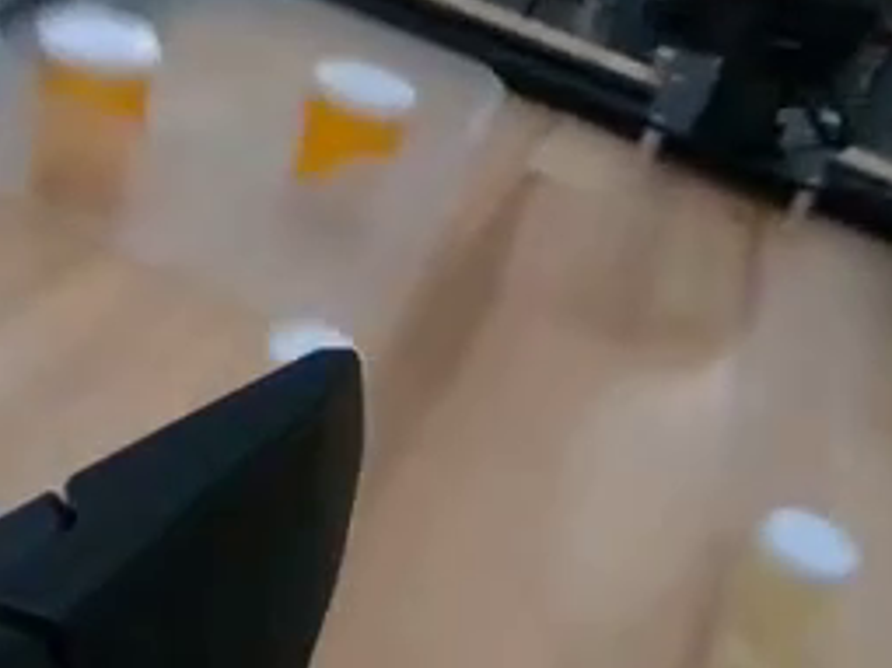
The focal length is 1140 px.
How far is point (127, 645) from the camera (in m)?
0.066
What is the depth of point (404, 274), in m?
0.488
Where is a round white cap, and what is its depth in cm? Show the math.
Pixel: (802, 540)
Edges: (766, 517), (851, 573)
Apparent size = sqrt((851 - 766)**2 + (573 - 517)**2) = 102 px
Actual size ~ 2.8 cm
Depth = focal length * actual size / apparent size = 1140 * 2.8 / 102 = 31.3 cm
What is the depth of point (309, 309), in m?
0.443
